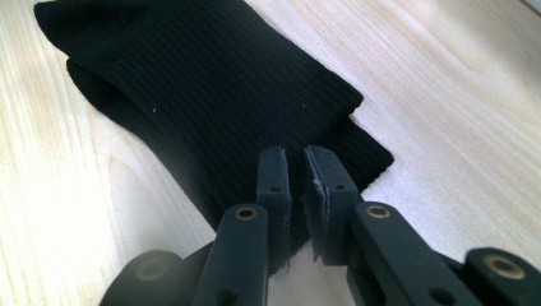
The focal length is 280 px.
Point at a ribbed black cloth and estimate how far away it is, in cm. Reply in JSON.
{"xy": [183, 66], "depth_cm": 13.6}
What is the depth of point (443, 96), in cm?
12.1
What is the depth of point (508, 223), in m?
0.103
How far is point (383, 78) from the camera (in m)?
0.128
